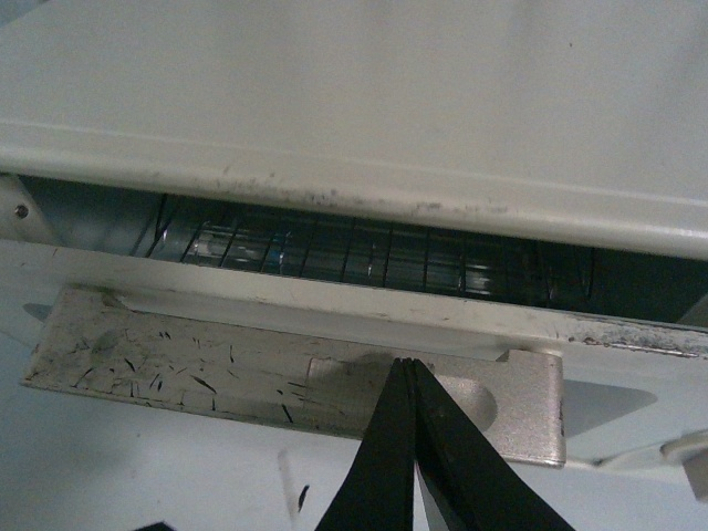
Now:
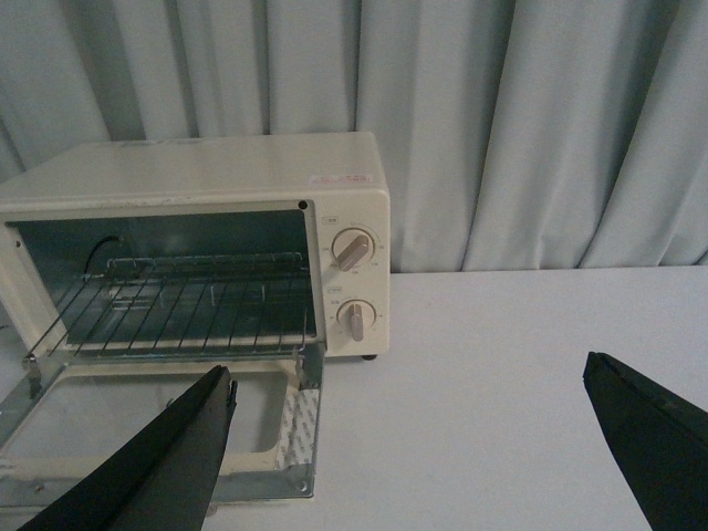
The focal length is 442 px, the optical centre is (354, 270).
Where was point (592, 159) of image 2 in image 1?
out of view
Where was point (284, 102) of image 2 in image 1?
out of view
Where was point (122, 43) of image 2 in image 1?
out of view
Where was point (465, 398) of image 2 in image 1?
out of view
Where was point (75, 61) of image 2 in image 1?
out of view
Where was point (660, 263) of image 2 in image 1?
out of view
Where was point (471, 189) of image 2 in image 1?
out of view
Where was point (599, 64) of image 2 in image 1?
out of view
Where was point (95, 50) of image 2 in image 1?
out of view
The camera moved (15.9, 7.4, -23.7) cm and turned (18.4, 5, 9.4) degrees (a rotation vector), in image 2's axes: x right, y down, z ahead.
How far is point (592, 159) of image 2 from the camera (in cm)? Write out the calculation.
Match in image 1: out of view, so can't triangulate
Estimated depth ≈ 53.7 cm
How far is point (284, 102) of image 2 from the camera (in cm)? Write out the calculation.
Match in image 1: out of view, so can't triangulate
Estimated depth ≈ 49.8 cm
